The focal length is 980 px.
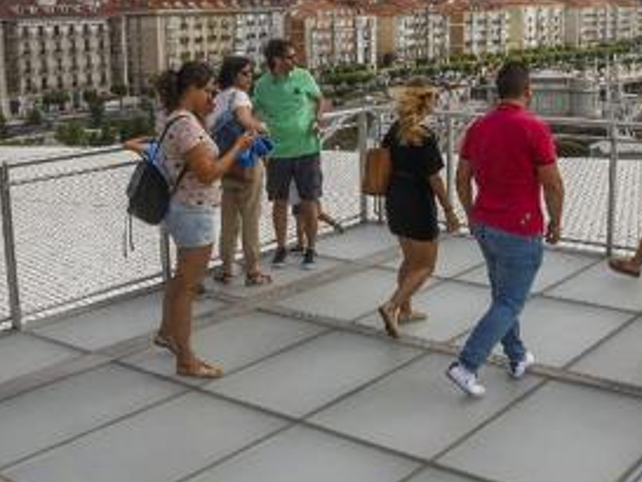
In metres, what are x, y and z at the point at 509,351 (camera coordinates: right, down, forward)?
(0.97, 0.57, 5.21)

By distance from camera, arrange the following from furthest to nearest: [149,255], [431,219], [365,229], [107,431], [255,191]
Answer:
[149,255], [365,229], [255,191], [431,219], [107,431]

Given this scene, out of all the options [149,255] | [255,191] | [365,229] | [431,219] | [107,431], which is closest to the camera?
[107,431]

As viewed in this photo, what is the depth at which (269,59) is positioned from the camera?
699 cm

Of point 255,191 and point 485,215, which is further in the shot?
point 255,191

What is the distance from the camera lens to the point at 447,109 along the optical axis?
822 centimetres

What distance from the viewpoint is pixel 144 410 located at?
15.7ft

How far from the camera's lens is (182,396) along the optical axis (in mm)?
4967

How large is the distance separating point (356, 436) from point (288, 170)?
309cm

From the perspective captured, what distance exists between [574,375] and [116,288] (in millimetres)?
3121

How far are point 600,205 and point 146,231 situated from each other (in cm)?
566

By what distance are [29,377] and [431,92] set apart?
2.69m

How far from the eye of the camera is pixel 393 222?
5665 mm

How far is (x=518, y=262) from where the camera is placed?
4.89 meters

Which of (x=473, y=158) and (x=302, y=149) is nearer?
(x=473, y=158)

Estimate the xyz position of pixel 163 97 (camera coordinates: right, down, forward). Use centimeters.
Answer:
(-83, -76, 508)

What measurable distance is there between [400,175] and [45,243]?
708 centimetres

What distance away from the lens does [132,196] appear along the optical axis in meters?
5.04

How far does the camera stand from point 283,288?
6.72m

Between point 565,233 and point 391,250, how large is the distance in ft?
7.31

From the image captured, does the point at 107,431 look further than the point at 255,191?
No

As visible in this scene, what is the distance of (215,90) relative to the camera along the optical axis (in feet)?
19.0

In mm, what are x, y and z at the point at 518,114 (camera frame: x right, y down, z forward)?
(952, -619, 4820)
